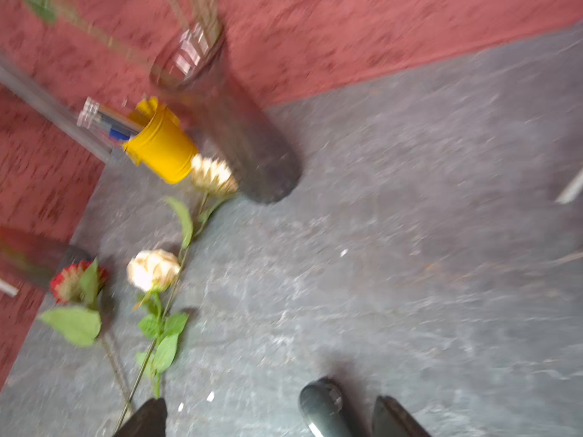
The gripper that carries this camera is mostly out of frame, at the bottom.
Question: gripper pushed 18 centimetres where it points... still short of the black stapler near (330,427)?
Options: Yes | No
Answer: No

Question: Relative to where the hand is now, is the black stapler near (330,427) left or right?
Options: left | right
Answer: right

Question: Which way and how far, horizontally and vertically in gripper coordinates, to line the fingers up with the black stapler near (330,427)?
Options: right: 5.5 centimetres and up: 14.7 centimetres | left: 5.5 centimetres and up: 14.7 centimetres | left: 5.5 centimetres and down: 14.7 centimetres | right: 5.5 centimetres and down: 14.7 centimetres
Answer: right: 5.5 centimetres and down: 14.7 centimetres

